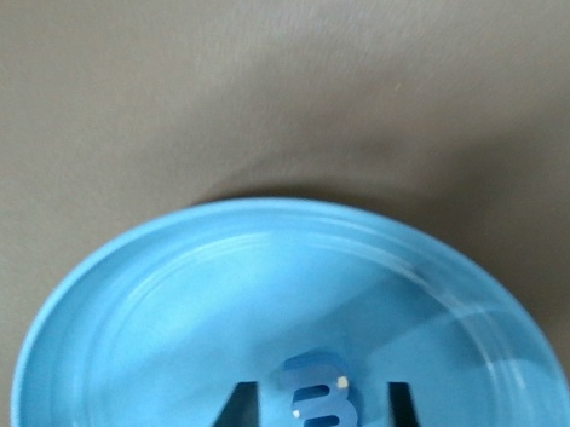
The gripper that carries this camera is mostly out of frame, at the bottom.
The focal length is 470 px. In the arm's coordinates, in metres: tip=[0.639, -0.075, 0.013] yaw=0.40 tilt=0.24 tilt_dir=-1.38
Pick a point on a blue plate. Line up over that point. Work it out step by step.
Blue plate: pixel (203, 310)
Spot straight below the gripper: (323, 395)
Gap right in the picture ≈ -0.041 m
Gap up in the picture ≈ 0.034 m
Picture right, in the arm's axes = (cos(yaw), sin(yaw)) = (cos(0.40), sin(0.40)) = (0.921, 0.389)
Picture up, in the arm's axes = (-sin(yaw), cos(yaw)) = (-0.389, 0.921)
Move = gap right · picture right + gap up · picture up = -0.041 · (0.921, 0.389) + 0.034 · (-0.389, 0.921) = (-0.051, 0.015) m
New position = tip + move = (0.639, -0.075) + (-0.051, 0.015) = (0.588, -0.060) m
Distance to move = √((-0.051)² + 0.015²) = 0.053 m
Lined up already (within 0.02 m)? 0.053 ≥ 0.02, so no
